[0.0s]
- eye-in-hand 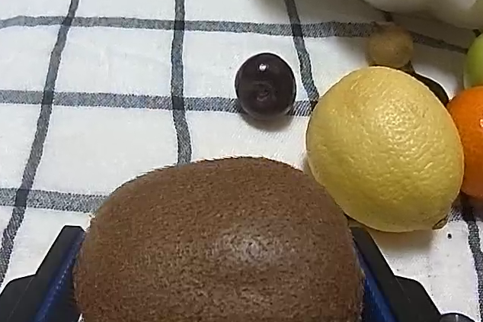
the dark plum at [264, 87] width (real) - 2.6 centimetres
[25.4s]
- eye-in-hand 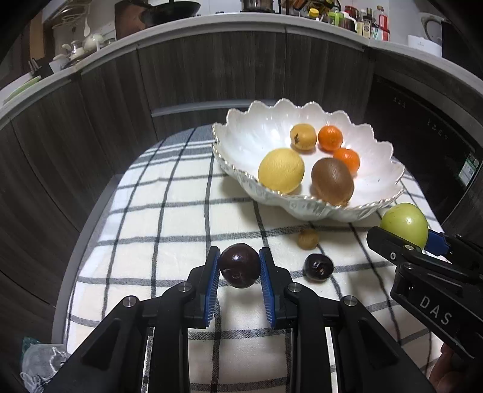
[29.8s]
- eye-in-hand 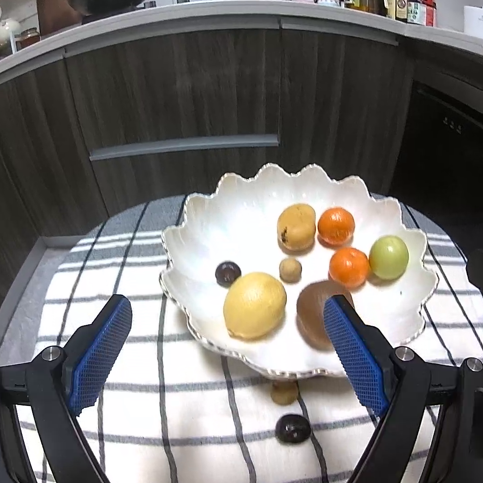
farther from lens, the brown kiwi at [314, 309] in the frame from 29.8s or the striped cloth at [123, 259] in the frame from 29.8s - the striped cloth
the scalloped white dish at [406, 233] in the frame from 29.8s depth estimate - 27.2 centimetres
